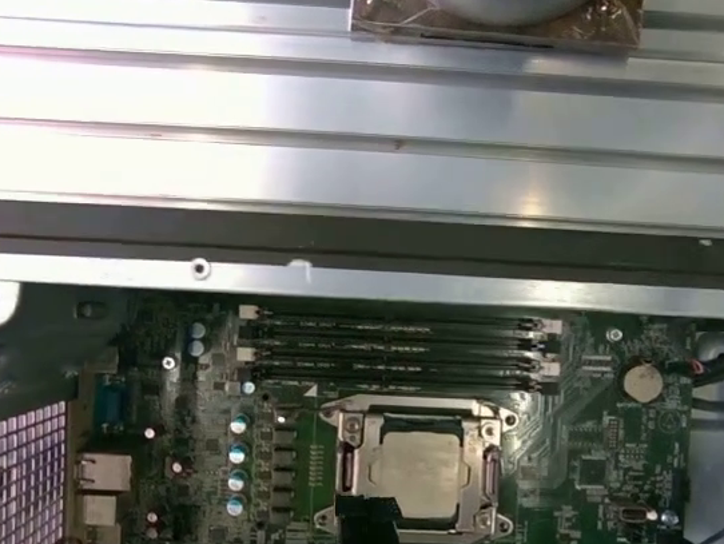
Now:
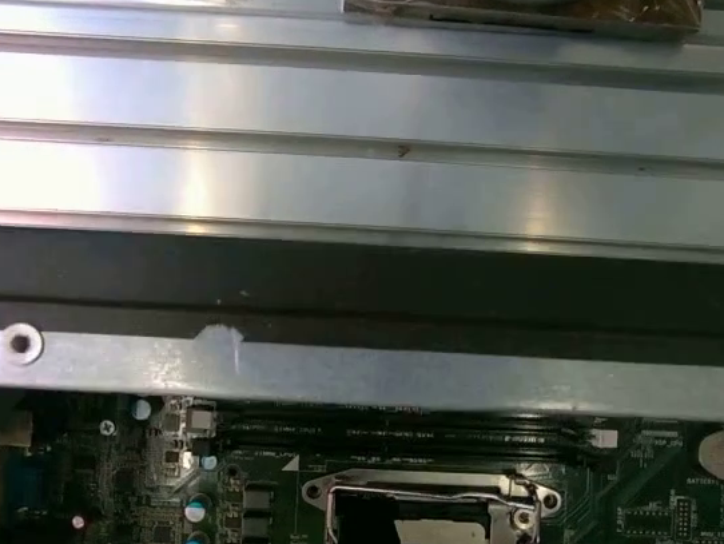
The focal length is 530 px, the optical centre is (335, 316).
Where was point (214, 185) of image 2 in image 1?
[247, 173]
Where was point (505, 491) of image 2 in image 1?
[476, 412]
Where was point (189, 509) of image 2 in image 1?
[233, 424]
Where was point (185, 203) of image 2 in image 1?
[223, 188]
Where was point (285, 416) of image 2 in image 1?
[306, 353]
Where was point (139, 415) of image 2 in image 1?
[195, 351]
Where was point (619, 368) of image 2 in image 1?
[501, 281]
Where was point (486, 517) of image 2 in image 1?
[461, 431]
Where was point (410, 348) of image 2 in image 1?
[395, 270]
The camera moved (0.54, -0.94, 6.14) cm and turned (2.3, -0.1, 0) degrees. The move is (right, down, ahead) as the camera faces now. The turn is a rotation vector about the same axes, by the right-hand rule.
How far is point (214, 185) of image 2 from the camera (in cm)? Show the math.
Match in image 1: (247, 173)
Lens distortion: small
Corrected for the turn = (247, 173) rotated by (-2.3, 0.1, 0) degrees = (249, 196)
Parallax in x = 249 - 214 = 35 px
Pixels from centre = 249 - 335 = -86 px
Depth = (focal length * move right - pixels from centre * move ahead) / parallax = (530 * 0.54 - (-86) * 6.14) / 35 = (286.2 - (-528.04)) / 35 = 814.24 / 35 = 23.3 cm
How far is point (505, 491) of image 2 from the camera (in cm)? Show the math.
Match in image 1: (476, 412)
Lens distortion: small
Corrected for the turn = (476, 412) rotated by (-2.3, 0.1, 0) degrees = (478, 434)
Parallax in y = 434 - 491 = -57 px
Pixels from centre = 434 - 316 = 118 px
Depth = (focal length * move down - pixels from centre * move ahead) / parallax = (530 * (-0.94) - 118 * 6.14) / (-57) = (-498.2 - 724.52) / (-57) = -1222.72 / (-57) = 21.5 cm
